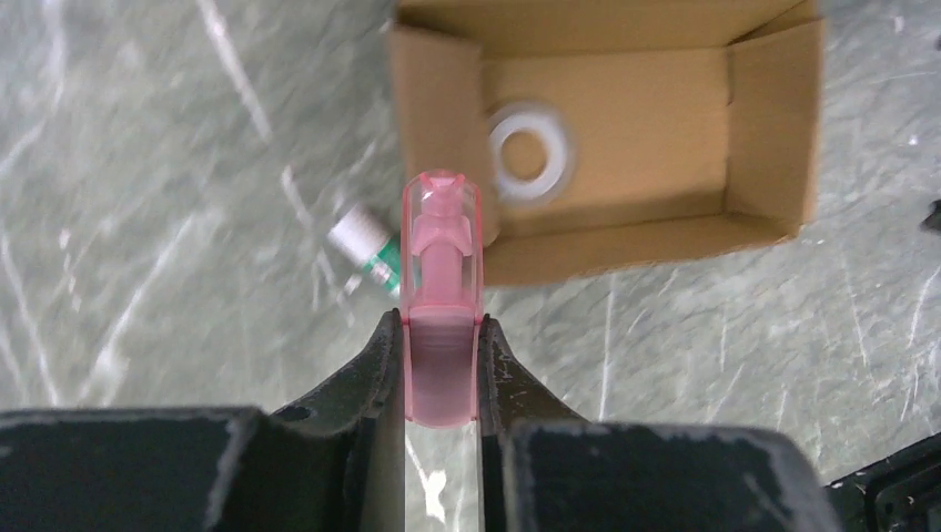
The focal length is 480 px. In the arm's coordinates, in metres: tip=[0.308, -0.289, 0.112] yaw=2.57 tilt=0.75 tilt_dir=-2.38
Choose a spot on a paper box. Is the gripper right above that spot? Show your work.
Paper box: pixel (677, 80)
Spot straight below the gripper: (417, 271)
Error right in the picture ≈ 0.134 m
Error up in the picture ≈ 0.099 m
Picture right, in the arm's axes = (cos(yaw), sin(yaw)) = (cos(2.57), sin(2.57)) = (-0.841, 0.541)
Picture up, in the arm's axes = (-sin(yaw), cos(yaw)) = (-0.541, -0.841)
Move = error right × picture right + error up × picture up = 0.134 × (-0.841, 0.541) + 0.099 × (-0.541, -0.841) = (-0.166, -0.011) m
Goal = tip + move = (0.308, -0.289) + (-0.166, -0.011) = (0.142, -0.300) m
Length of the move = √((-0.166)² + (-0.011)²) = 0.166 m
Lined up (within 0.02 m)? 0.166 ≥ 0.02, so no
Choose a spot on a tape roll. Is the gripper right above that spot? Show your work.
Tape roll: pixel (527, 116)
Spot straight below the gripper: (417, 271)
Error right in the picture ≈ 0.052 m
Error up in the picture ≈ 0.076 m
Picture right, in the arm's axes = (cos(yaw), sin(yaw)) = (cos(2.57), sin(2.57)) = (-0.841, 0.541)
Picture up, in the arm's axes = (-sin(yaw), cos(yaw)) = (-0.541, -0.841)
Move = error right × picture right + error up × picture up = 0.052 × (-0.841, 0.541) + 0.076 × (-0.541, -0.841) = (-0.085, -0.036) m
Goal = tip + move = (0.308, -0.289) + (-0.085, -0.036) = (0.223, -0.325) m
Length of the move = √((-0.085)² + (-0.036)²) = 0.092 m
Lined up (within 0.02 m)? 0.092 ≥ 0.02, so no
